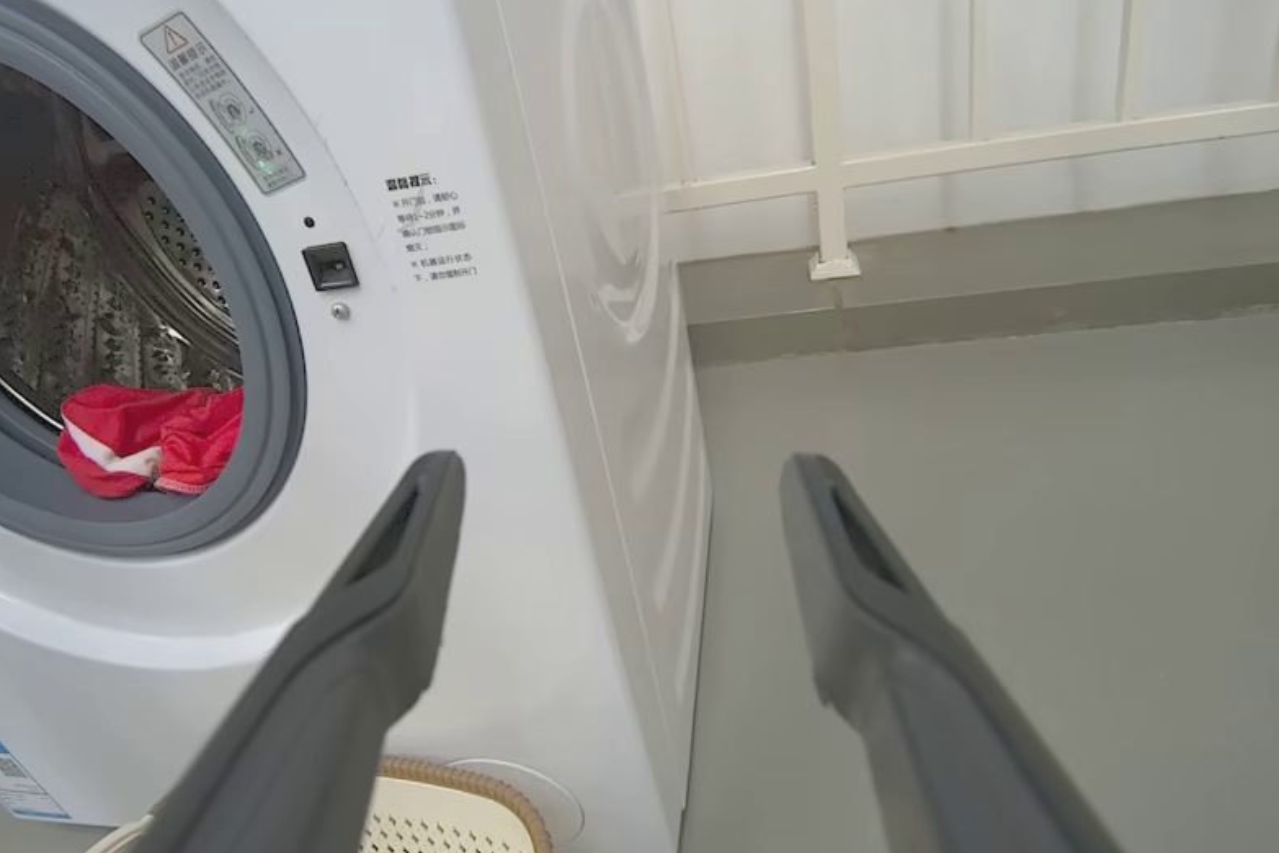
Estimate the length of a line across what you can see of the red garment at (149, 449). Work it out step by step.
Real size: about 6.7 cm
Edges: (148, 485), (151, 391)
Apparent size = sqrt((151 - 148)^2 + (485 - 391)^2) = 94 px
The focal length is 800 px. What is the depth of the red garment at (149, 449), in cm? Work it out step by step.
Depth = focal length * real size / apparent size = 800 * 6.7 / 94 = 57.0 cm
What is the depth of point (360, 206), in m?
0.337
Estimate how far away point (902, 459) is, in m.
0.907
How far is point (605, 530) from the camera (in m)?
0.422
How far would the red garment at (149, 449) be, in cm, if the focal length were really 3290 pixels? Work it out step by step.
Depth = focal length * real size / apparent size = 3290 * 6.7 / 94 = 234.5 cm
